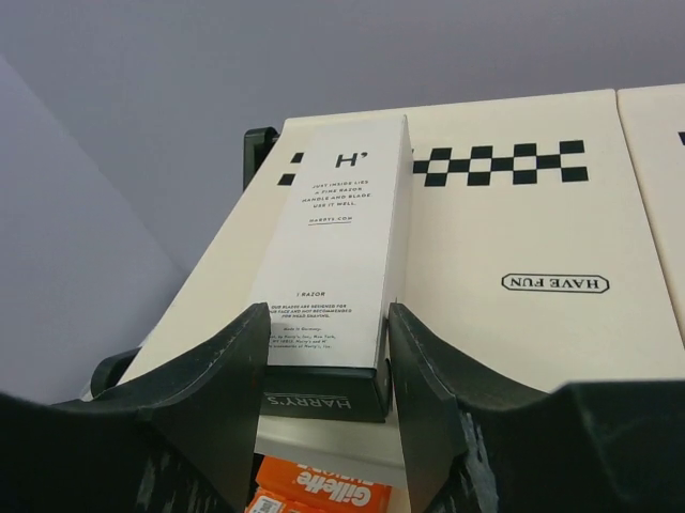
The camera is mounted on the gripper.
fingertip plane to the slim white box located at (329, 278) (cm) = 1.9
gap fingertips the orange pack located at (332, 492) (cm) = 22.2
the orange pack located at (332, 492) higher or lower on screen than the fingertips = lower
